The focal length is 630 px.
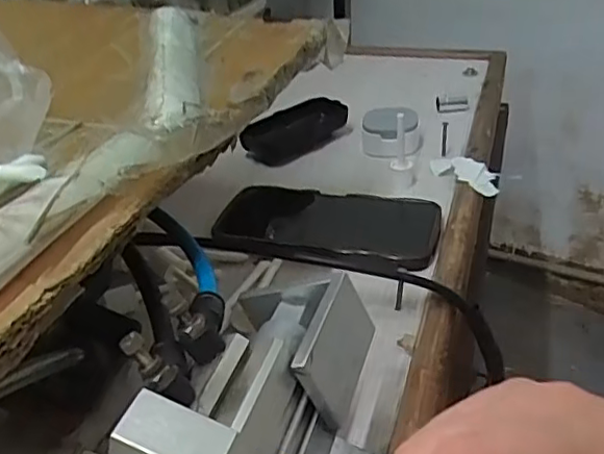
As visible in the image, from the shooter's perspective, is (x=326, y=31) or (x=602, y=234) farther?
(x=602, y=234)

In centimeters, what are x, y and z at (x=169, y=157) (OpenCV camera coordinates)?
(-5.7, -3.0, 26.8)

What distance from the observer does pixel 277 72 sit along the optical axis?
36.5 centimetres

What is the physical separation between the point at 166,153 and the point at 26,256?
79 mm

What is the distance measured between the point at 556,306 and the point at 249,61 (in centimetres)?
141.4

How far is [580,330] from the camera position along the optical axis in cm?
161.2

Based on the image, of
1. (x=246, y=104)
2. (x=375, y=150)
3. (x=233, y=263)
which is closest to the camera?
(x=246, y=104)

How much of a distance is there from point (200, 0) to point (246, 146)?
0.247 metres

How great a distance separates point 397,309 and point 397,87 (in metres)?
0.484

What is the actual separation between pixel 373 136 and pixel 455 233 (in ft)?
0.554

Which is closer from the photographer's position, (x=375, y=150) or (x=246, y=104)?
(x=246, y=104)

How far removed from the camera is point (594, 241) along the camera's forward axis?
1416 mm

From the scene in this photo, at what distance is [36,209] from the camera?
0.227 m

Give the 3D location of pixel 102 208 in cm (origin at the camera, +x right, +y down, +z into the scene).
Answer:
(-7.8, -0.7, 24.6)

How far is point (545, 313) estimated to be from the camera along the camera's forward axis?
1616 mm

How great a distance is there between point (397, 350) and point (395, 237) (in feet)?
0.409

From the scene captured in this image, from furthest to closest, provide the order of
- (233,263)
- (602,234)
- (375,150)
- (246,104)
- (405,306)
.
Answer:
(602,234) → (375,150) → (233,263) → (405,306) → (246,104)

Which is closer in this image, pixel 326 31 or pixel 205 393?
pixel 205 393

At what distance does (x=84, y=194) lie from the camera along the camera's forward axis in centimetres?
24.0

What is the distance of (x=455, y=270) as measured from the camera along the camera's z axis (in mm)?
427

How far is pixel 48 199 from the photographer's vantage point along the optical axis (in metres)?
0.232

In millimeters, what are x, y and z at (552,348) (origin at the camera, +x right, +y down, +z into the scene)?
(670, 324, 1672)

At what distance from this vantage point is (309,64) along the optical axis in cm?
40.3
